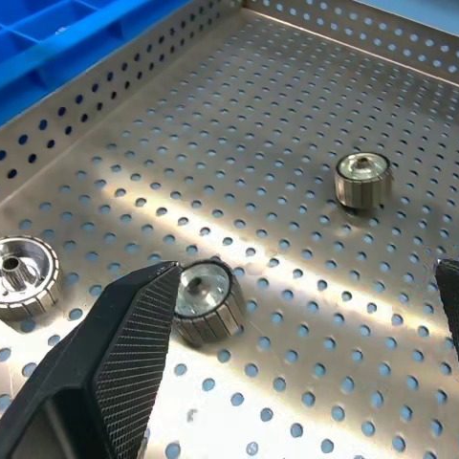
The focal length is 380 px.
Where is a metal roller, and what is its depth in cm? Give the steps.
Position in the image: (208, 311)
Opposite edges: (207, 342), (213, 260)
Span in the image = √((213 − 207)² + (342 − 260)²) = 82 px
Physical span ≈ 4.1 cm
Distance = focal length × physical span ÷ span in the image = 380 × 4.1 ÷ 82 = 19.0 cm
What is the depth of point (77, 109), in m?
0.260
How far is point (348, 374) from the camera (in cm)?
19.9
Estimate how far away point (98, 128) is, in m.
0.283
